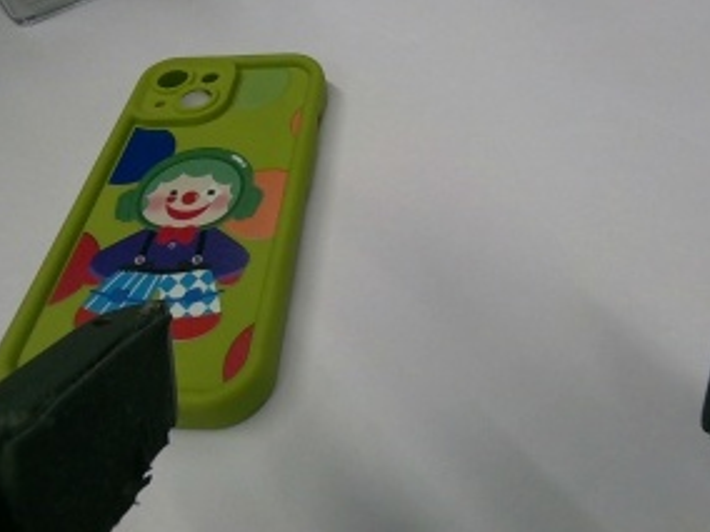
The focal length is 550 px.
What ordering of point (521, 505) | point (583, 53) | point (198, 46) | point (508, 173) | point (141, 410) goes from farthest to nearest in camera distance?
point (198, 46) > point (583, 53) > point (508, 173) > point (521, 505) > point (141, 410)

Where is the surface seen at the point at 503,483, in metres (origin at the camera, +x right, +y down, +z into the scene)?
(0.036, 0.052, 0.127)

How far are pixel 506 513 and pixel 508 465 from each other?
11 mm

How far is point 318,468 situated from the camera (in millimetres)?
135

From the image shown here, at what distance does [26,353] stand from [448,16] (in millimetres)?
217

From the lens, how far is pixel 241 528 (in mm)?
129

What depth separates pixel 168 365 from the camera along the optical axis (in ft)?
0.278

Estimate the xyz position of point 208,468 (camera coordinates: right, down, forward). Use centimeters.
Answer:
(-3.7, 5.2, 13.9)

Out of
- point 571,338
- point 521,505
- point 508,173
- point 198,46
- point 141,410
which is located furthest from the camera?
point 198,46

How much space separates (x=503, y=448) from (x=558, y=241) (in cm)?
6.9

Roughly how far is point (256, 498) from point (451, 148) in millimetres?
133

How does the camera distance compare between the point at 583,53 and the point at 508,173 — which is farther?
the point at 583,53

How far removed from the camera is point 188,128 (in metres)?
0.206

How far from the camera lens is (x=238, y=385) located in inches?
5.47

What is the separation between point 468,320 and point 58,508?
4.51 inches

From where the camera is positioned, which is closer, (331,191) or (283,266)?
(283,266)

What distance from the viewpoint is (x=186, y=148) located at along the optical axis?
19.9 centimetres

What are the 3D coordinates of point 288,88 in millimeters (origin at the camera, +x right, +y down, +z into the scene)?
(-25, -69, 213)

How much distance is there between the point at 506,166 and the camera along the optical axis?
190mm

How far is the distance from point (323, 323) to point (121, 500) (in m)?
0.092

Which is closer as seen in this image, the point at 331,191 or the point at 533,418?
the point at 533,418

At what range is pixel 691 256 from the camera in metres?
0.158

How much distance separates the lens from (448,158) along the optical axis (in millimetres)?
195
